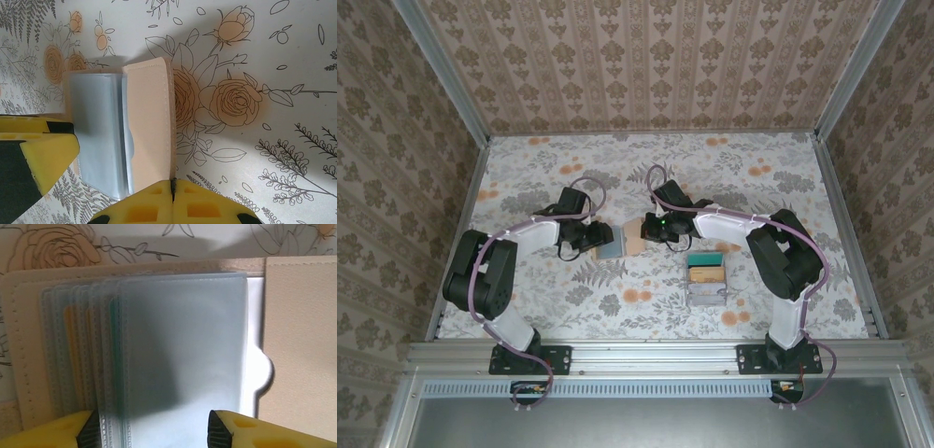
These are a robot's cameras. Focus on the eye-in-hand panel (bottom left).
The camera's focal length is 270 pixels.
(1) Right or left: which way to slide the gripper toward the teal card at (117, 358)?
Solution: Left!
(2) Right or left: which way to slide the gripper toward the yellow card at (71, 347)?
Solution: Left!
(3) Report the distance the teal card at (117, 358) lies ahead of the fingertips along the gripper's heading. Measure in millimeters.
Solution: Approximately 8 millimeters.
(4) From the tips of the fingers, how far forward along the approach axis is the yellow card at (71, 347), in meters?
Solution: It's 0.007 meters.
